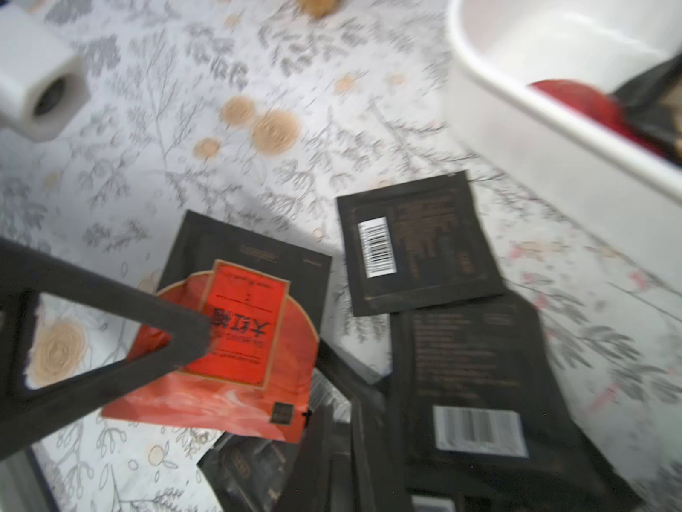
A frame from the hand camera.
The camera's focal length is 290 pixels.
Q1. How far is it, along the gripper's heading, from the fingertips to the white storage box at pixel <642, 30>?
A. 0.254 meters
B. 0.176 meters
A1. B

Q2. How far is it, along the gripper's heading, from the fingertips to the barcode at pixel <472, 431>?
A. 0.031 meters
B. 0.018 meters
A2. B

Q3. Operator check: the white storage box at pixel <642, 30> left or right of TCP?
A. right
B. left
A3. A

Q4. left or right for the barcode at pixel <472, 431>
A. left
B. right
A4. B

